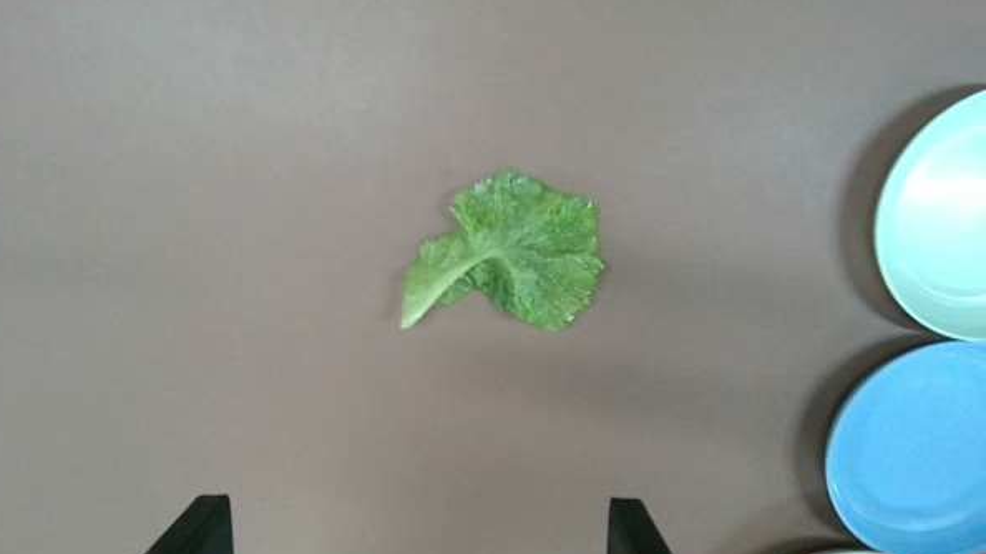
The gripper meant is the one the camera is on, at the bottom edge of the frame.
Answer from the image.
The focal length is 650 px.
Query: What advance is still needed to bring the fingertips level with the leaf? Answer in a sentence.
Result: Only counting the approach direction, the leaf is forward of the fingertip plane by 34.6 cm.
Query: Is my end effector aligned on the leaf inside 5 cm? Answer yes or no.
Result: No.
